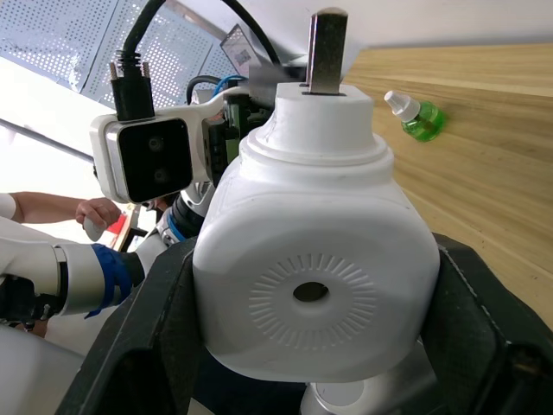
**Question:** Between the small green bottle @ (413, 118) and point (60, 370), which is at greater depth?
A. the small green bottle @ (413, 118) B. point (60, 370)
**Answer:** A

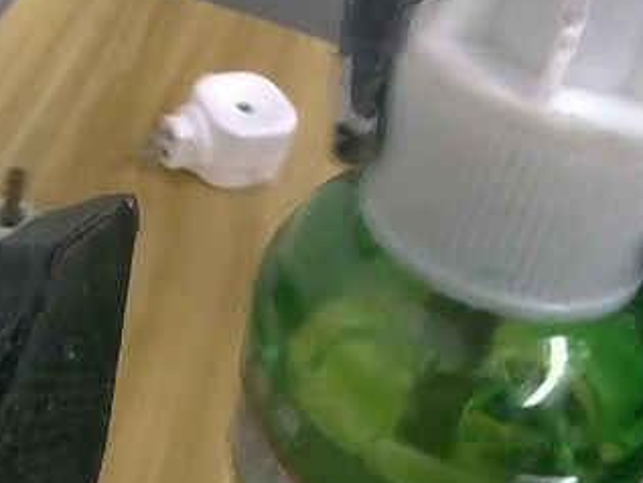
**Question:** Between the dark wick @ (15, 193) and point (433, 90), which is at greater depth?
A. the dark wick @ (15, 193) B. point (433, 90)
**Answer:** A

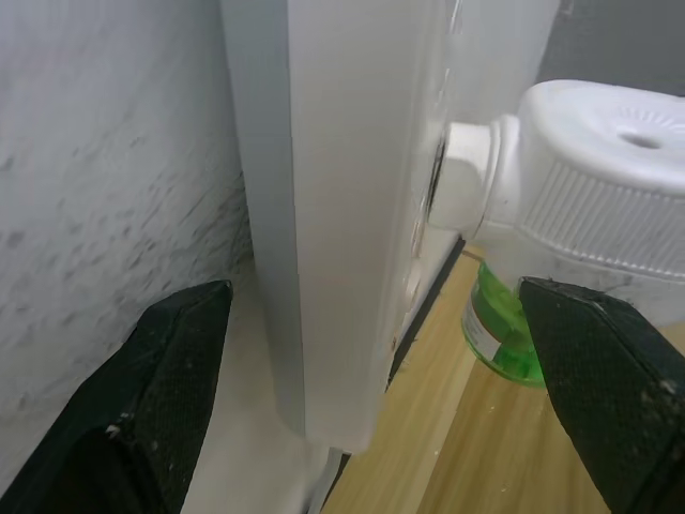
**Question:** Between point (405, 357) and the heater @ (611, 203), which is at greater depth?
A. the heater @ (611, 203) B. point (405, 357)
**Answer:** B

